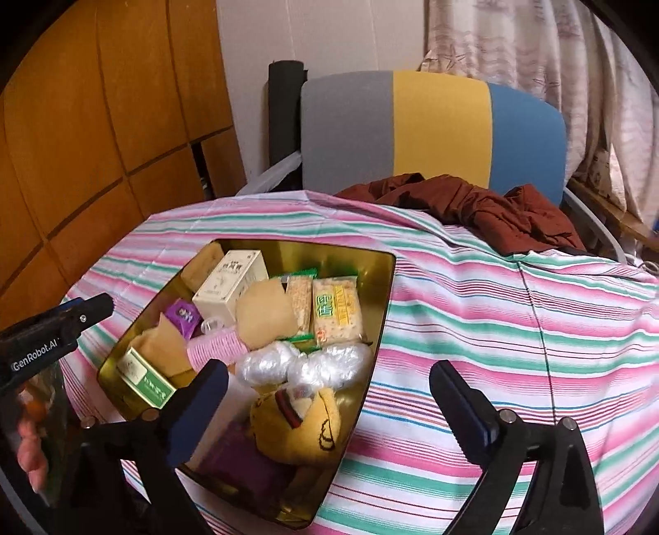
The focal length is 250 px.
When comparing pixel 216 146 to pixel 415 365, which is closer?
pixel 415 365

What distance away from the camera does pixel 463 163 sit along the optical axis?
0.745 m

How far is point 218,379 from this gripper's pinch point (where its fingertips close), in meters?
0.060

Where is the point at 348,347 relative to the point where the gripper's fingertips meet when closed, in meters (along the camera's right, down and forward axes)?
(0.016, 0.014, 0.084)

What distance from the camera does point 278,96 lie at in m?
0.876

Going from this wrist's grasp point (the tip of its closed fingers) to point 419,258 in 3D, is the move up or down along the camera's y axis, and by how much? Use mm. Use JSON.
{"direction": "up", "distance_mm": 78}

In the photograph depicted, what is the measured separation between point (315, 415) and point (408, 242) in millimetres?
297

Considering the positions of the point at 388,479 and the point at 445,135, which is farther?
the point at 445,135

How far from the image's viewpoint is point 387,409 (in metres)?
0.198

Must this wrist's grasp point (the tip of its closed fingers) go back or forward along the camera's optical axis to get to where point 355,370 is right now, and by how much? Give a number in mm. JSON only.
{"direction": "forward", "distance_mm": 72}

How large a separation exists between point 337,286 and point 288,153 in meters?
0.961

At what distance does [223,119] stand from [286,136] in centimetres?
43.4

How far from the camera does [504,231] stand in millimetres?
326

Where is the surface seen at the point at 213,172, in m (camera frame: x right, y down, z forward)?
(-0.565, -0.573, 1.073)

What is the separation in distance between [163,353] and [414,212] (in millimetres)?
434

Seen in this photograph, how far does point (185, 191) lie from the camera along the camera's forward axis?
94.1cm

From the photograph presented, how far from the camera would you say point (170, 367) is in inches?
8.37

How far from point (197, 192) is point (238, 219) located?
73.5cm

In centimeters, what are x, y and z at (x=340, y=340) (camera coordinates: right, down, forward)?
(1.2, 5.1, 24.1)

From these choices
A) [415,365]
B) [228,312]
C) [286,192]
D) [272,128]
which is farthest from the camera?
[272,128]

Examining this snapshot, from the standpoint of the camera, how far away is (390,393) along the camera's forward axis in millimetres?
209

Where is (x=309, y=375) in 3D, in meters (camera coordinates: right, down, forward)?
(-0.014, 0.070, 0.194)

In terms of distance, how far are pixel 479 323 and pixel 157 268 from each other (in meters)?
0.538

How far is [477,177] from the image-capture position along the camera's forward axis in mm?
756

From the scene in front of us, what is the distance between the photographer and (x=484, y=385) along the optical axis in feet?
0.648

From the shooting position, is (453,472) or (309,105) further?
(309,105)

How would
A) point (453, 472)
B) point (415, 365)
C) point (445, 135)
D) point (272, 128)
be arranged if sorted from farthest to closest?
1. point (272, 128)
2. point (445, 135)
3. point (415, 365)
4. point (453, 472)
